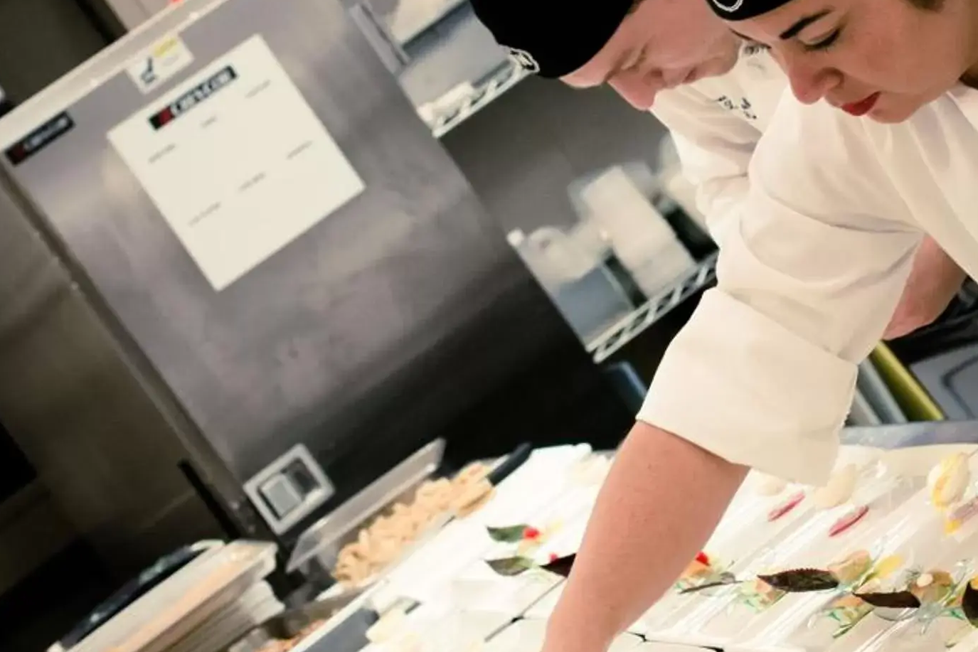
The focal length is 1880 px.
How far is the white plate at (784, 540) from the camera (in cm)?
193.0
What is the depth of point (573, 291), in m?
4.66
